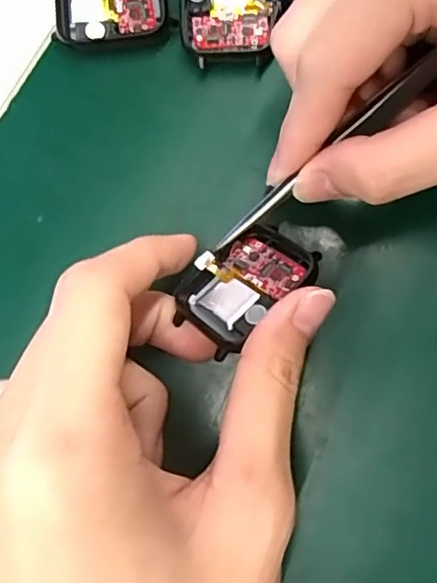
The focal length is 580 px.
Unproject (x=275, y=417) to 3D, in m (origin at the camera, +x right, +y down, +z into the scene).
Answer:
(0.018, 0.034, 0.169)

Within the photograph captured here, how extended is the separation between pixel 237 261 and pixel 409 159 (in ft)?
0.238

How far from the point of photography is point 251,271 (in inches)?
8.02

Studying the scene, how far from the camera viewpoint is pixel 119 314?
0.162 metres

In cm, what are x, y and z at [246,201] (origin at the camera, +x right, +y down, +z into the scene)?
(1.2, -3.5, 21.9)

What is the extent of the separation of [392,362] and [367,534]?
0.057 metres

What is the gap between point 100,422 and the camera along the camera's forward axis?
0.145 meters

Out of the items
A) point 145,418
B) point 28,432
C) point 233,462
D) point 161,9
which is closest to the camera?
point 28,432

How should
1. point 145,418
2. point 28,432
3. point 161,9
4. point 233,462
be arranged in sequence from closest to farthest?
point 28,432 < point 233,462 < point 145,418 < point 161,9

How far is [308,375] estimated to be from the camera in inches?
8.39

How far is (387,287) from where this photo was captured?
21.5 cm

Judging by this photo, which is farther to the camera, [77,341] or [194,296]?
[194,296]

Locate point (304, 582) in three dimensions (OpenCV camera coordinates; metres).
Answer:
(0.030, 0.092, 0.200)

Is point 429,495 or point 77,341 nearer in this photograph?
point 77,341

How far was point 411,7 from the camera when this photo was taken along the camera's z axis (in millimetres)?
140

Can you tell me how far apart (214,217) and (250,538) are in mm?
112

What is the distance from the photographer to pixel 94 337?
0.156 m

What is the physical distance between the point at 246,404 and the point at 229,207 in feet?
0.266

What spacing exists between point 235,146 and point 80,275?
0.088 m

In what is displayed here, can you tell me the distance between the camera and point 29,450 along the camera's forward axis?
0.460ft

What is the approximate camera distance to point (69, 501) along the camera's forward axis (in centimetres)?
13.9

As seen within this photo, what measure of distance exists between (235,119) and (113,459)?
5.26 inches

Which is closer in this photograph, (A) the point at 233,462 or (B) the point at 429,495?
(A) the point at 233,462
